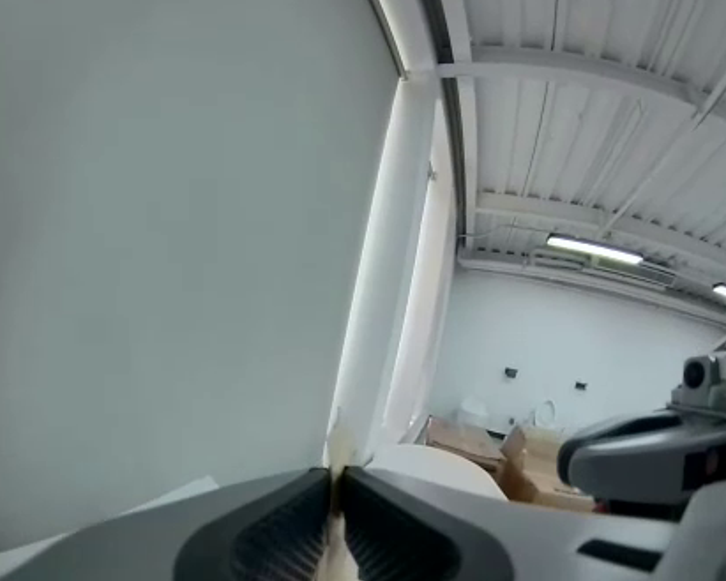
From where the picture was taken, the surface at (142, 203) is about 0.30 metres away.
The camera is separated from the surface at (511, 373) by 3.55 metres.
The estimated depth of the surface at (460, 232) from the camera is 3.42 metres.
The surface at (567, 405) appears at a camera distance of 3.20 metres.
Between the surface at (140, 260) and the surface at (456, 276), the one more in the foreground is the surface at (140, 260).
The real-world distance between the surface at (550, 260) and the surface at (567, 405) is approximately 2.08 metres.
